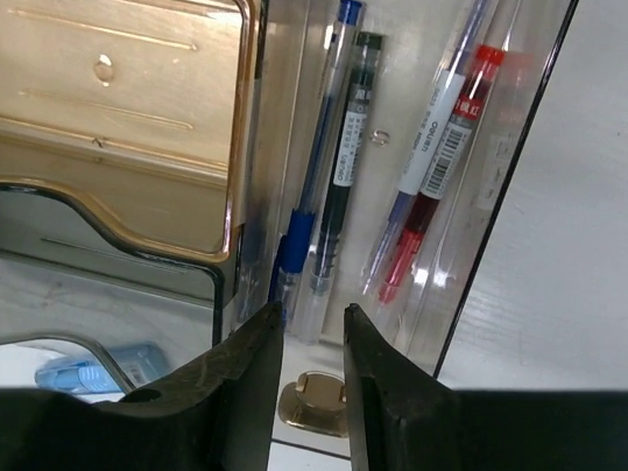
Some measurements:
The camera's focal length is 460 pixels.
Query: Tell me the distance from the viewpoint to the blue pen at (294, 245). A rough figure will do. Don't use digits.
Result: Two hundred five millimetres
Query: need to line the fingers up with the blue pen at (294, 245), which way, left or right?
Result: Left
